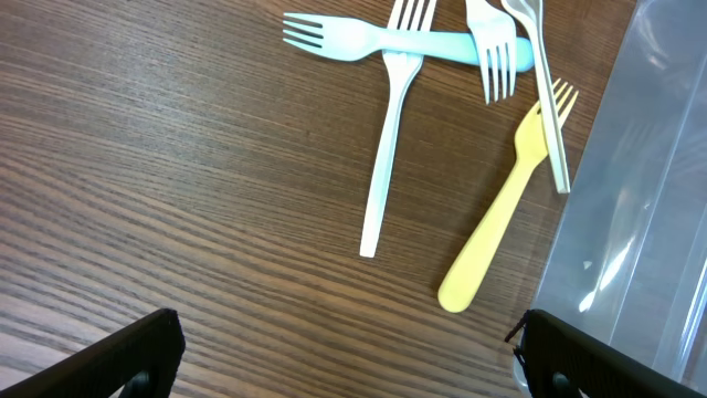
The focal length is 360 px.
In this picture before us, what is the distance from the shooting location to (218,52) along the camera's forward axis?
20.8 centimetres

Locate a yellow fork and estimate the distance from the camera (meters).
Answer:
[503,216], 0.222 meters

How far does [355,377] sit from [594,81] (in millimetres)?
248

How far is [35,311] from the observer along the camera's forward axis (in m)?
0.197

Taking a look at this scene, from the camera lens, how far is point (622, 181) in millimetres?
241

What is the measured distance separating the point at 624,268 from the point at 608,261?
0.014 meters

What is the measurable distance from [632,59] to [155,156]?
0.313 metres

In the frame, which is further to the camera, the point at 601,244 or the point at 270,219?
the point at 601,244

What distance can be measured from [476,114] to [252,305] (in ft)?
0.596

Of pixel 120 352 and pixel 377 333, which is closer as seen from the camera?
pixel 120 352

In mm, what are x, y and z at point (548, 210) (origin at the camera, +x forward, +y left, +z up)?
(234, -128, -7)

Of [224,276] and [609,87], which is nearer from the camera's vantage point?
[224,276]

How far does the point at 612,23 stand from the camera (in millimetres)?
239

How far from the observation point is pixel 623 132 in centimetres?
24.0

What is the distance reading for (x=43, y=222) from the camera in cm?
19.7

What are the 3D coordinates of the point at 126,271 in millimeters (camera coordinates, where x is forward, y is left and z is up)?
(203, 130, -41)

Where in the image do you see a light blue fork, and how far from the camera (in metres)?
(409,42), 0.212 metres

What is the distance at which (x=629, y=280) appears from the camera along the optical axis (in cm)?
24.2

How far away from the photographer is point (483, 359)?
230 mm

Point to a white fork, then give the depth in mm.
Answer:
(387,144), 218 mm
